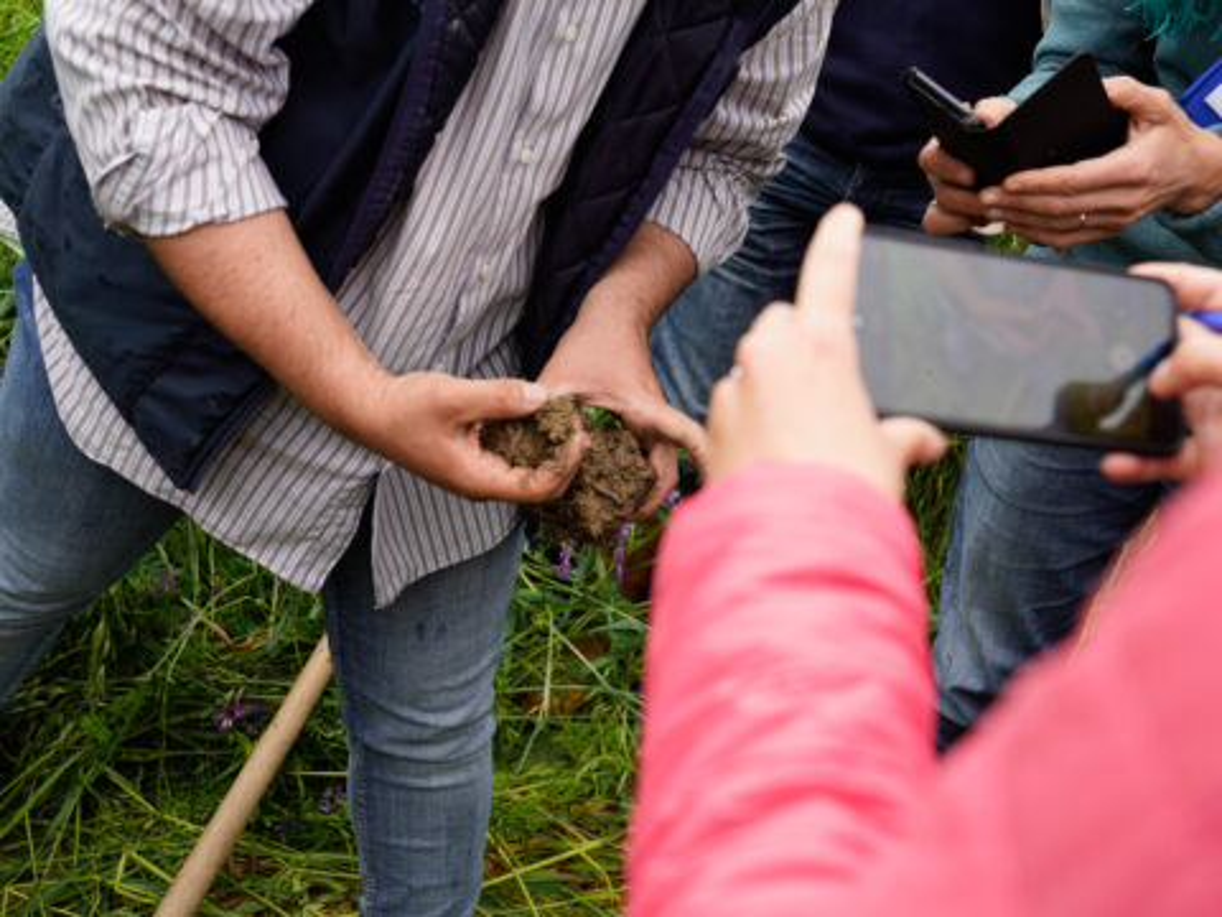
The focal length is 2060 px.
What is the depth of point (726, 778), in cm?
75.7
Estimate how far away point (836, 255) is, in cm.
87.0
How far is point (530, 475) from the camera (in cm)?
113.7
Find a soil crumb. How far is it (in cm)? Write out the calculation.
Location: (594, 477)
Edges: (492, 421), (632, 513)
Size in the image = sqrt((632 - 492)^2 + (513 - 421)^2) = 168 px
True size ≈ 9.6 cm
Depth = focal length * true size / size in the image = 2060 * 9.6 / 168 = 117.7 cm
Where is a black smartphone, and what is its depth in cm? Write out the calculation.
Location: (1014, 345)
Edges: (859, 301), (1177, 401)
Size in the image = sqrt((1177 - 859)^2 + (401 - 301)^2) = 333 px
True size ≈ 15.5 cm
Depth = focal length * true size / size in the image = 2060 * 15.5 / 333 = 95.9 cm
